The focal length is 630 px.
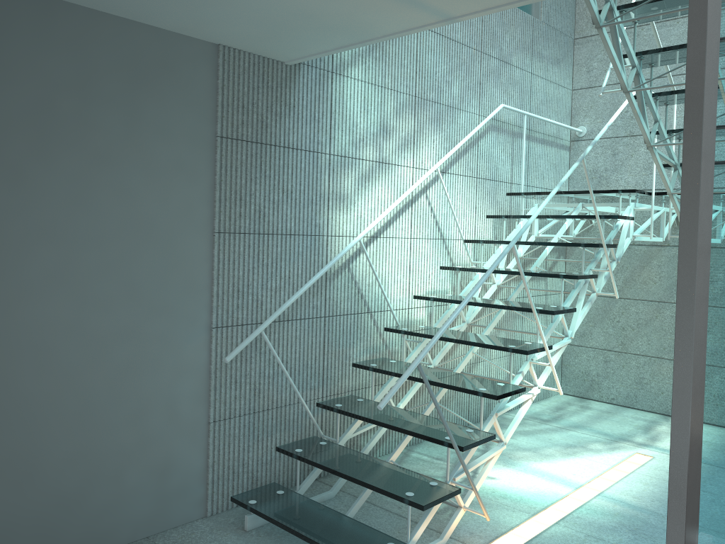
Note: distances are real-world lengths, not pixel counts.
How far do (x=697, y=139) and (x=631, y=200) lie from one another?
135 inches

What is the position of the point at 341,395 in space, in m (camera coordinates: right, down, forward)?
(-0.11, 0.75, 3.23)

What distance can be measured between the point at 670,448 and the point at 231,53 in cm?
228

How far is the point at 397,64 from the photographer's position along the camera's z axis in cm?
346

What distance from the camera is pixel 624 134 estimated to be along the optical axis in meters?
4.70

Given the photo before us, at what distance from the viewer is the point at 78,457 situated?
2276 millimetres

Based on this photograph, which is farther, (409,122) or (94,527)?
(409,122)

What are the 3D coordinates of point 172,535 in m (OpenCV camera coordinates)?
(-0.76, 1.14, 2.50)

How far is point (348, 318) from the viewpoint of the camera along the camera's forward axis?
3.24m

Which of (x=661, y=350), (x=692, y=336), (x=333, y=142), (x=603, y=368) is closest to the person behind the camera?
(x=692, y=336)

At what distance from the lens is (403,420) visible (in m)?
2.71

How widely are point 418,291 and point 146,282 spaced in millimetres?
1688

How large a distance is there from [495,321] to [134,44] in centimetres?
214

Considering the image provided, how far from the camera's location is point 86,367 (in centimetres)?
229

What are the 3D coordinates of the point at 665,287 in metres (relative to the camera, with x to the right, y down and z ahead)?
(2.17, 0.26, 4.49)

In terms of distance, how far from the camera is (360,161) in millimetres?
3260

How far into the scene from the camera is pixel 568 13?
16.1 feet

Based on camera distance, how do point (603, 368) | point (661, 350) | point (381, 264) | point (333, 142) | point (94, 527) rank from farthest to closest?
point (603, 368), point (661, 350), point (381, 264), point (333, 142), point (94, 527)

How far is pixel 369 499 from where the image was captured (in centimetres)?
290

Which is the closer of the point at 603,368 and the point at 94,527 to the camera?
the point at 94,527

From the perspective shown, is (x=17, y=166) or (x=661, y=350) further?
(x=661, y=350)

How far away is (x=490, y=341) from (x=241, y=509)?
1.35 meters

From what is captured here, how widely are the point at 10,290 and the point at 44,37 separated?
867mm
